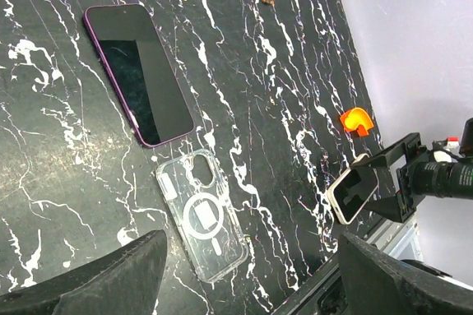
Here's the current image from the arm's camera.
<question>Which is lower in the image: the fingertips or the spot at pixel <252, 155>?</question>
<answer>the fingertips</answer>
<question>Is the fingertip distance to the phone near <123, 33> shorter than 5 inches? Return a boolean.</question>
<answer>false</answer>
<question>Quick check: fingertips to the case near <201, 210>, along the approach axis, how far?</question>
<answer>approx. 6.2 inches</answer>
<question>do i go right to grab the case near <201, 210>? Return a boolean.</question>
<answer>false</answer>
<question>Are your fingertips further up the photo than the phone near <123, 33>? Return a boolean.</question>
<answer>false</answer>
